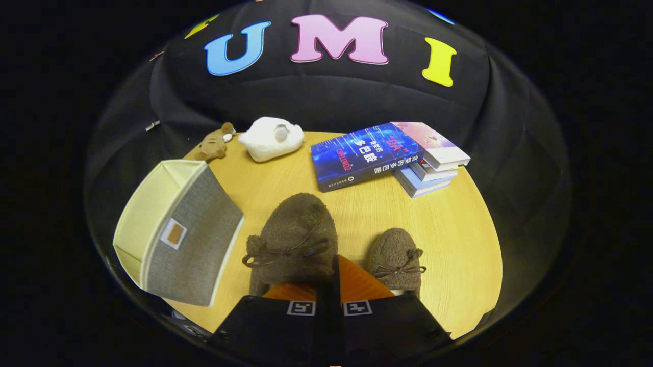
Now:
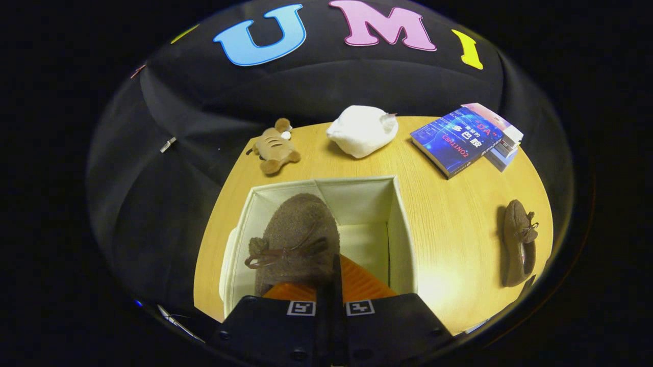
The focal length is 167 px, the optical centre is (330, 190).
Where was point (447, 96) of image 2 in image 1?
[389, 115]
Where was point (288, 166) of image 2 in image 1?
[215, 161]
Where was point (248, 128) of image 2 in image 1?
[211, 125]
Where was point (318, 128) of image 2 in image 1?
hidden
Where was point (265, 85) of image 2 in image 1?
[227, 93]
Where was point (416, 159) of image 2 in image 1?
[305, 169]
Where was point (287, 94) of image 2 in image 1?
[240, 102]
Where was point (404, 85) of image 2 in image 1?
[340, 102]
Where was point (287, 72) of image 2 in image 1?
[244, 84]
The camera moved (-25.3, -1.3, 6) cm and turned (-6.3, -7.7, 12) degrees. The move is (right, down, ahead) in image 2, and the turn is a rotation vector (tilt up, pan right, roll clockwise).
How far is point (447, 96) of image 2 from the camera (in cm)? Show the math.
Match in image 1: (389, 115)
Lens distortion: too large to triangulate
Depth by eye ≈ 46.1 cm
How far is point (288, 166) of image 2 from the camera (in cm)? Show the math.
Match in image 1: (215, 161)
Lens distortion: too large to triangulate
Depth by eye ≈ 47.5 cm
